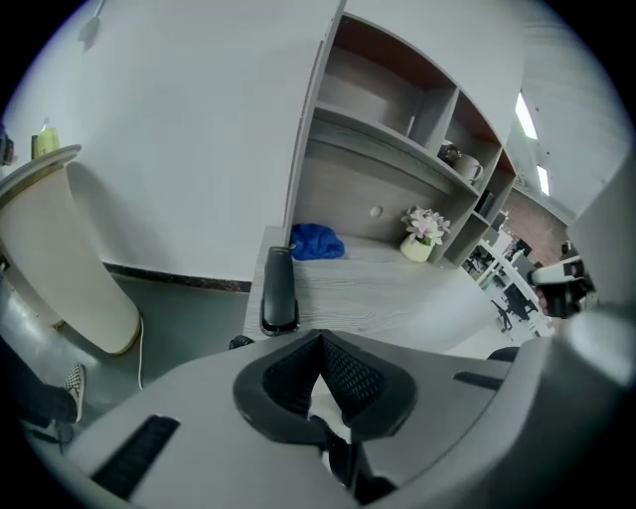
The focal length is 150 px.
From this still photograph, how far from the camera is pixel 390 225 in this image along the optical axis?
0.565 m

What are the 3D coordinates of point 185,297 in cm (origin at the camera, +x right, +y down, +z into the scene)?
(-72.5, 23.2, 64.7)

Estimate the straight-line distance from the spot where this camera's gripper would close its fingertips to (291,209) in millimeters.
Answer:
275

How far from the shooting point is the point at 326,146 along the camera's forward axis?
0.354 meters

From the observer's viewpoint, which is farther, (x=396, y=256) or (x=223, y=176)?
(x=396, y=256)

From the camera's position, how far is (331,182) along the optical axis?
424 mm

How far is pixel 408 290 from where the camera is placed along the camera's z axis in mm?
387

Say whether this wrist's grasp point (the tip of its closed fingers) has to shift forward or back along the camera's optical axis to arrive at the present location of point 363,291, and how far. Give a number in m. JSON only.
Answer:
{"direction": "forward", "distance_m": 0.237}

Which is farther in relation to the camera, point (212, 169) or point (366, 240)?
point (366, 240)

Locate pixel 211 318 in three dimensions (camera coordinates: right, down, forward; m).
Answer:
(-0.528, 0.314, 0.619)

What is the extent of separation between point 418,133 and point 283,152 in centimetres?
39.1

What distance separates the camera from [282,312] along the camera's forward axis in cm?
20.4

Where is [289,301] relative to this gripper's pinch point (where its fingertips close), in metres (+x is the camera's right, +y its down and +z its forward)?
(-0.051, 0.017, 0.110)

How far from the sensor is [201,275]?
652 mm

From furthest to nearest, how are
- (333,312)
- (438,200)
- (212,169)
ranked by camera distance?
(438,200) → (212,169) → (333,312)

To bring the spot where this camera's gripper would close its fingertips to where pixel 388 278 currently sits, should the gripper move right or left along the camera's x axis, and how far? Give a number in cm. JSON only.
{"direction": "right", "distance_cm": 19.4}

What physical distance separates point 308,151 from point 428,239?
1.571 feet

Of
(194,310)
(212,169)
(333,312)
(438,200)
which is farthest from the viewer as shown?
(194,310)

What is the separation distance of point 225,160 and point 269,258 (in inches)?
14.17

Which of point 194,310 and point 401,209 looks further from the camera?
point 194,310

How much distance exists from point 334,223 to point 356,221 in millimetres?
83

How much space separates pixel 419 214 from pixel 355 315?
0.462 m

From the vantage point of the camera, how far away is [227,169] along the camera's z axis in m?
0.386

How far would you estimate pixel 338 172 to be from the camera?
1.334ft

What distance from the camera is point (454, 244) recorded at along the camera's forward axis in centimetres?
64.9

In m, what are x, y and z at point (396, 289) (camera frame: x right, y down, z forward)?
(0.213, 0.094, 0.378)

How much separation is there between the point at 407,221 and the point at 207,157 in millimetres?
735
